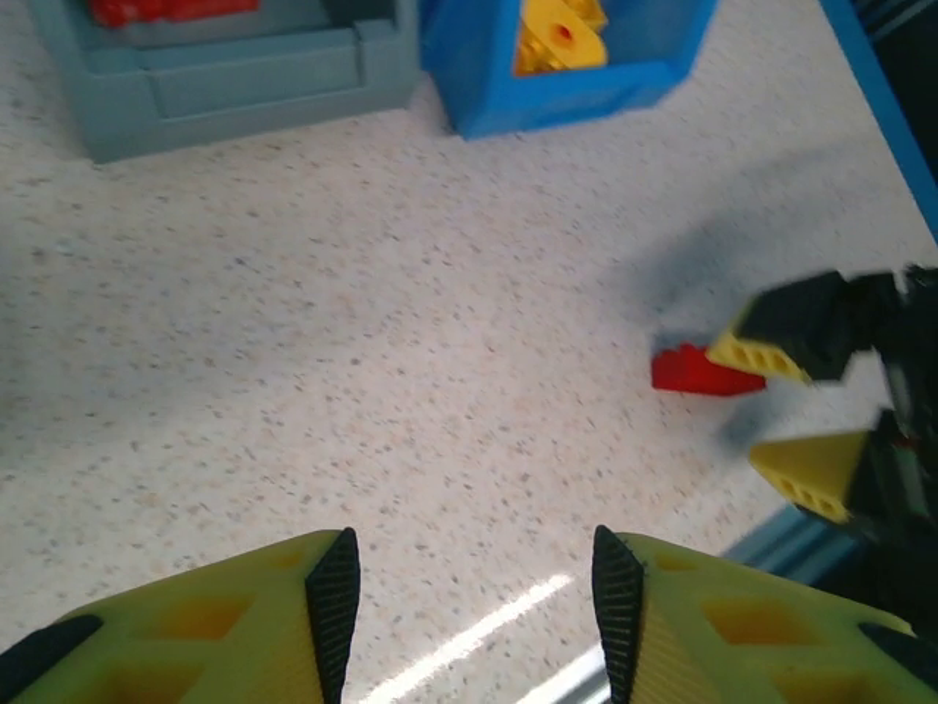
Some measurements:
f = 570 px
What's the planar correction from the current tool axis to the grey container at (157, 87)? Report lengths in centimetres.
left by 13.0 cm, then up by 6.4 cm
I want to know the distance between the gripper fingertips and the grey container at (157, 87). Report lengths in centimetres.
23.3 cm
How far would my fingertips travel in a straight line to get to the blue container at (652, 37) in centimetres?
36.6 cm
